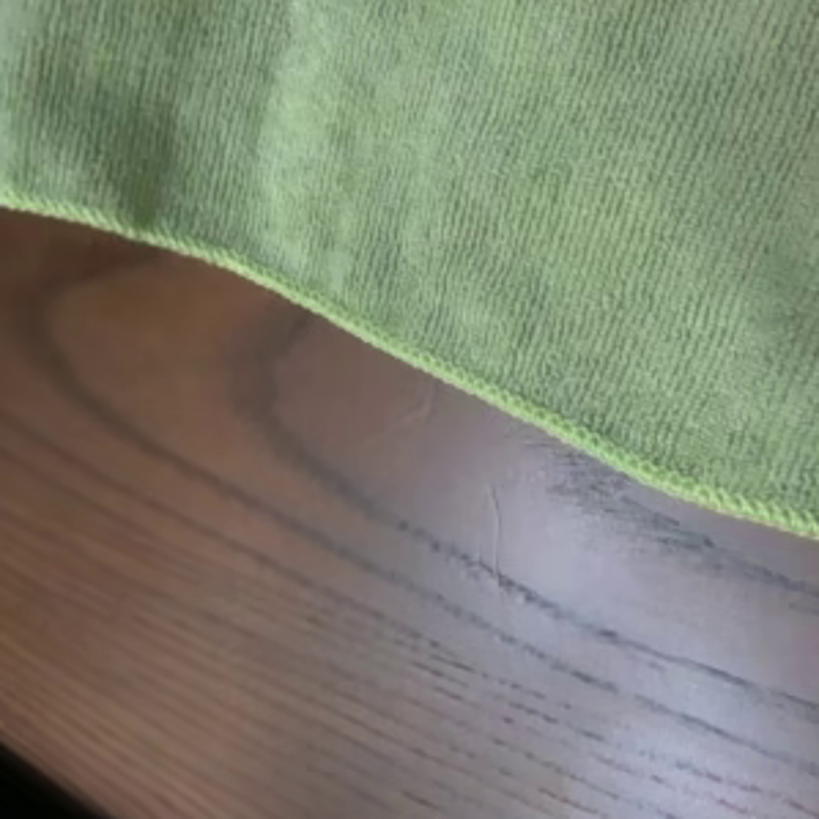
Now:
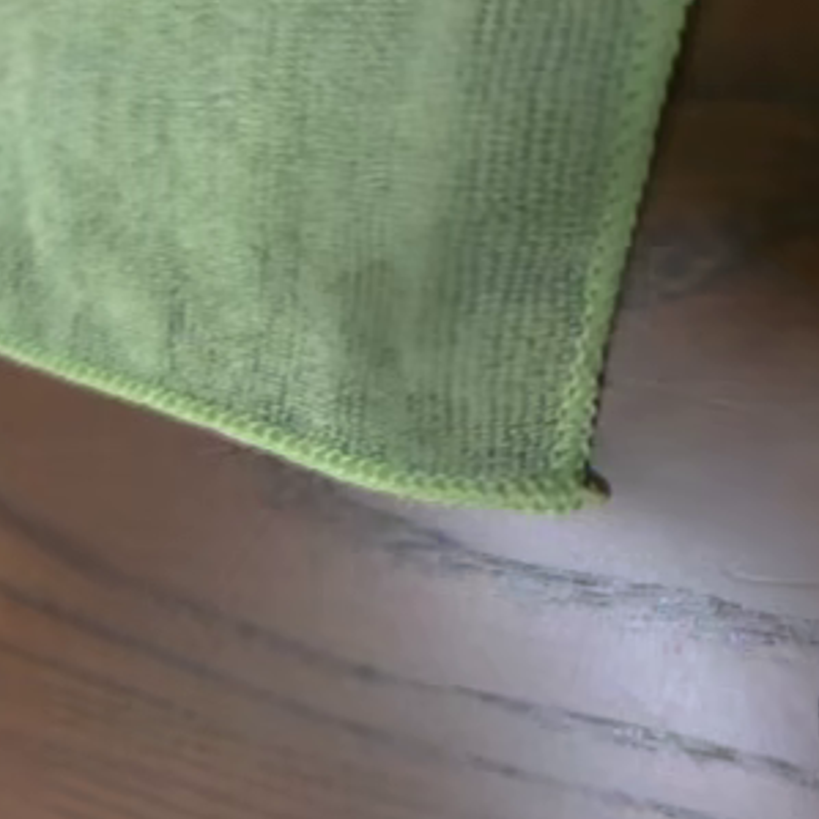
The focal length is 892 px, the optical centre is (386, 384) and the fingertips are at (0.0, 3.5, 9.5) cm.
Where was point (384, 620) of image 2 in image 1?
[640, 598]
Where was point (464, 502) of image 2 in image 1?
[751, 518]
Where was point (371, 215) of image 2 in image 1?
[724, 293]
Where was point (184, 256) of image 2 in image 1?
[545, 290]
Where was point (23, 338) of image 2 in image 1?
[373, 322]
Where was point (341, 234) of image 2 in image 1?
[693, 301]
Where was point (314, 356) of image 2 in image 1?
[641, 386]
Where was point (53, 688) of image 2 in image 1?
[306, 604]
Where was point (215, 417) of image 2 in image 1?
[542, 417]
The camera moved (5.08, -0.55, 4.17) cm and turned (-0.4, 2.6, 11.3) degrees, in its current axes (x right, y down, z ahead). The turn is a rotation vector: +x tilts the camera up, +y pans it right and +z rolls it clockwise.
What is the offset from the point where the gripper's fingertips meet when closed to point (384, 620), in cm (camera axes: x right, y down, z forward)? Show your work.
Match in image 1: (640, 598)
Lens distortion: small
With the camera's turn undone = (640, 598) rotated by (0.4, -2.6, -11.3) degrees = (632, 540)
Shift in x = 632 - 384 = 248 px
Pixels from centre = 632 - 386 = 246 px
Depth = (focal length * move right - pixels from centre * move ahead) / shift = (892 * 5.08 - 246 * 4.17) / 248 = (4531.36 - 1025.82) / 248 = 3505.54 / 248 = 14.1 cm
Right of the camera = (x - centre x) * depth / focal length = (384 - 386) * 14.1 / 892 = 0.0 cm
Down from the camera = (y - centre y) * depth / focal length = (620 - 384) * 14.1 / 892 = 3.7 cm
From the fingertips = (right, down, depth) - fingertips = (0.0, 3.7, 14.1) - (0.0, 3.5, 9.5) = (0.0, 0.2, 4.6) cm
Is that point where the fingertips would close? no
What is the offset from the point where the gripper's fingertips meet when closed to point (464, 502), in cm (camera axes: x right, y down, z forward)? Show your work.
Match in image 1: (751, 518)
Lens distortion: small
With the camera's turn undone = (751, 518) rotated by (0.4, -2.6, -11.3) degrees = (723, 441)
Shift in x = 723 - 464 = 259 px
Pixels from centre = 723 - 386 = 337 px
Depth = (focal length * move right - pixels from centre * move ahead) / shift = (892 * 5.08 - 337 * 4.17) / 259 = (4531.36 - 1405.29) / 259 = 3126.07 / 259 = 12.1 cm
Right of the camera = (x - centre x) * depth / focal length = (464 - 386) * 12.1 / 892 = 1.1 cm
Down from the camera = (y - centre y) * depth / focal length = (502 - 384) * 12.1 / 892 = 1.6 cm
From the fingertips = (right, down, depth) - fingertips = (1.1, 1.6, 12.1) - (0.0, 3.5, 9.5) = (1.1, -1.9, 2.6) cm
Is that point where the fingertips would close? no
